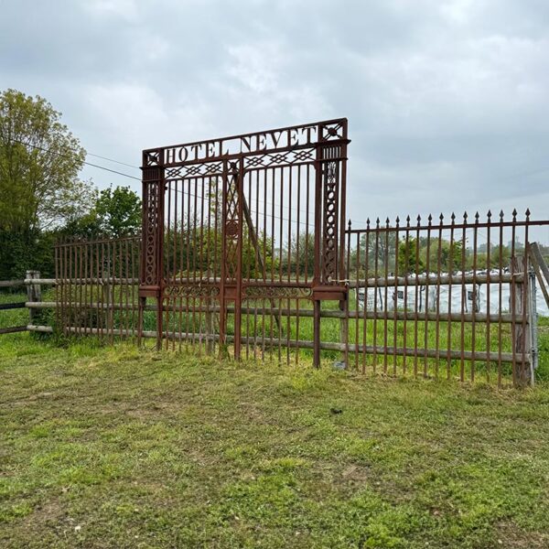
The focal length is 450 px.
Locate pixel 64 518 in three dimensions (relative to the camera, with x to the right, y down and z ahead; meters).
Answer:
(-1.05, 1.22, 2.27)

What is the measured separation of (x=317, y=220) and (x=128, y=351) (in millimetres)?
3320

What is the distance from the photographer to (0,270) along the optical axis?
68.0ft

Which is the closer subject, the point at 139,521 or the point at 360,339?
the point at 139,521

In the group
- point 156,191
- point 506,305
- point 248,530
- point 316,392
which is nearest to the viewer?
point 248,530

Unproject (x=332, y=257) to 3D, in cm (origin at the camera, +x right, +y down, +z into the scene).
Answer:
(68, -20, 532)

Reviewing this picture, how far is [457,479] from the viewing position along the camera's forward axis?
2609 mm

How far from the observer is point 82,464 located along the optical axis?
2.90m

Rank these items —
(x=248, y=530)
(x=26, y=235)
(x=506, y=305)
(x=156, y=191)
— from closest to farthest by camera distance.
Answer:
(x=248, y=530)
(x=156, y=191)
(x=506, y=305)
(x=26, y=235)

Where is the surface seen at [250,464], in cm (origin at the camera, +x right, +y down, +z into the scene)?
(-15, 120, 289)

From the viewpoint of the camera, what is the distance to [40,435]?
3.44 metres

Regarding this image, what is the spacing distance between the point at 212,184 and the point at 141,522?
5.05 meters

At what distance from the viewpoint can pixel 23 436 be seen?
3.41 meters

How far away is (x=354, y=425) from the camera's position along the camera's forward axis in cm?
359

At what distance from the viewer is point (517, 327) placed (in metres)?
4.64

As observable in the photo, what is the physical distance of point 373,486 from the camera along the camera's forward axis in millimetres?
2566

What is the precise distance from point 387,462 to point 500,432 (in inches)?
44.1

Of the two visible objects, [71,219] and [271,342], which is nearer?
[271,342]

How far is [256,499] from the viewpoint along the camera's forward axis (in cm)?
243

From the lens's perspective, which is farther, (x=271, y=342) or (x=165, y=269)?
(x=165, y=269)

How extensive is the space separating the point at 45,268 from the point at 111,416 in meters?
20.3

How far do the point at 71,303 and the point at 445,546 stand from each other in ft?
22.9

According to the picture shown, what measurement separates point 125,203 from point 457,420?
91.7 ft
